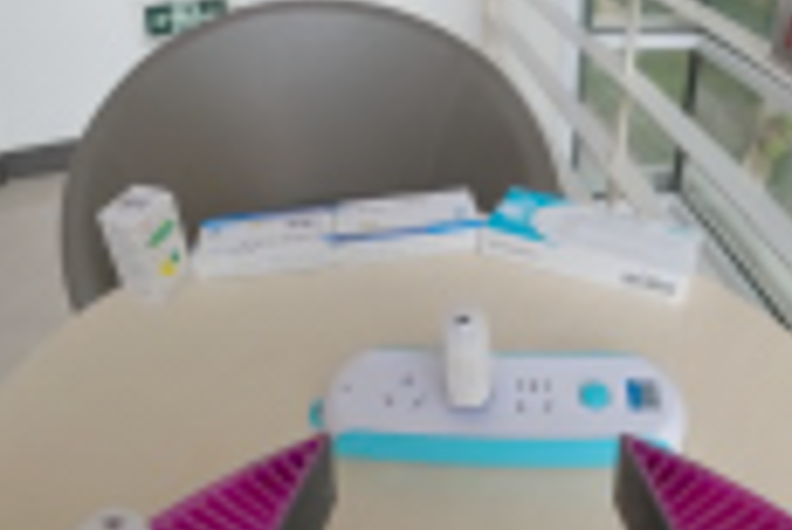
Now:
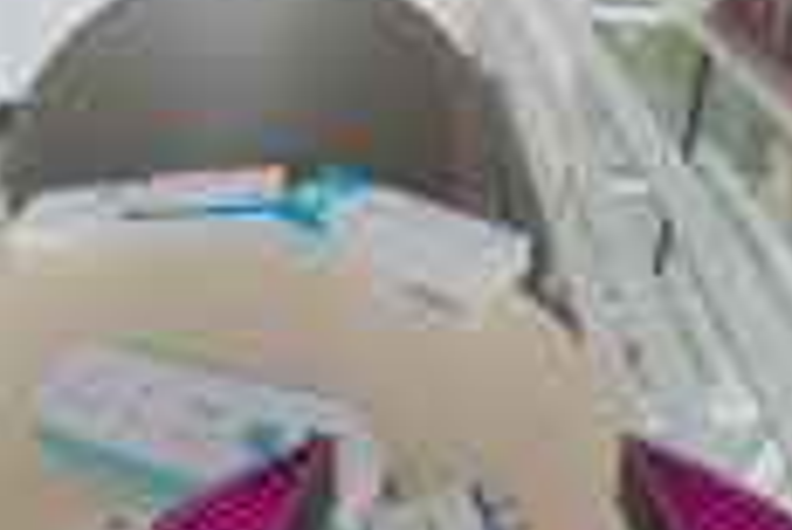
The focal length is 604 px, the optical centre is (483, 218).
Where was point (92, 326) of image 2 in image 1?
[338, 340]
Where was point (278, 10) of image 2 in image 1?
[338, 51]
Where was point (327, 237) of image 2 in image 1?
[547, 243]
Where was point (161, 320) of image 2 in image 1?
[412, 325]
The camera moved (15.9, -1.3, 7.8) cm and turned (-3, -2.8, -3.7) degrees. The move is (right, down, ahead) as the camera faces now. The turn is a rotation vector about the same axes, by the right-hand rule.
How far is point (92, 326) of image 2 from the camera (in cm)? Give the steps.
In image 1: (338, 340)
Lens distortion: too large to triangulate
Estimated depth ≈ 30.9 cm
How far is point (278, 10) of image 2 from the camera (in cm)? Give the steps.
In image 1: (338, 51)
Lens distortion: too large to triangulate
Estimated depth ≈ 93.7 cm
